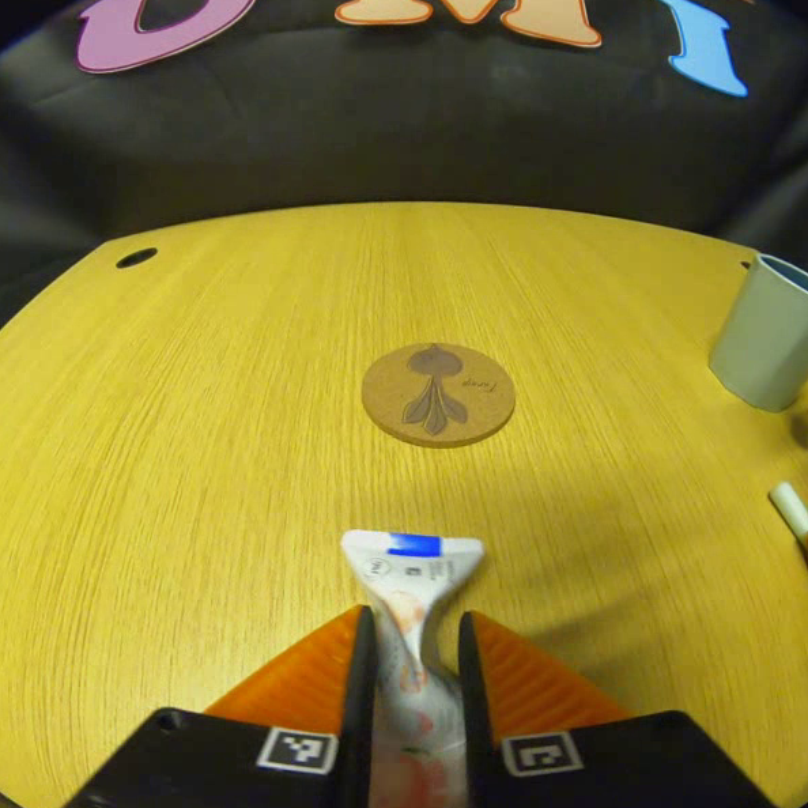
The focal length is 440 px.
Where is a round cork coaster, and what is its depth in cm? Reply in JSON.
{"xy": [437, 391], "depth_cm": 23.9}
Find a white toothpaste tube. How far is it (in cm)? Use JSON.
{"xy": [412, 567], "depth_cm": 15.2}
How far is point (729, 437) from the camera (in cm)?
22.1
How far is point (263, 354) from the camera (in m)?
0.27
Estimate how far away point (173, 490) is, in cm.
19.0
